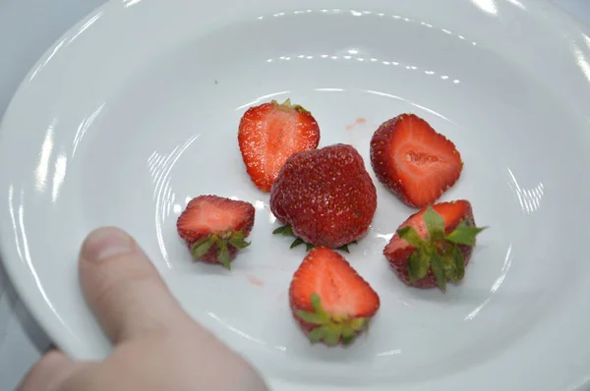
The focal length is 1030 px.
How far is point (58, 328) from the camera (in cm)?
31.7
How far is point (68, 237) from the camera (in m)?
0.341
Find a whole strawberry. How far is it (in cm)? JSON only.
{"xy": [324, 196], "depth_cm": 34.8}
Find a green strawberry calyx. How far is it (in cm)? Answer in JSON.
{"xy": [439, 249], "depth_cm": 33.5}
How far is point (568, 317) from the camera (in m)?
0.327
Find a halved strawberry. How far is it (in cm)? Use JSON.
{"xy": [434, 245], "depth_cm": 33.4}
